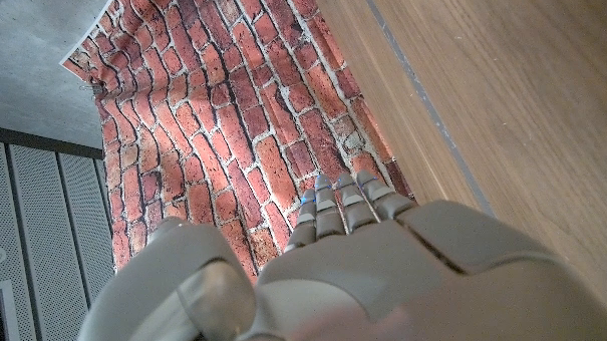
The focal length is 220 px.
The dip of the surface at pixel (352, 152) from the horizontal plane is 79 degrees.
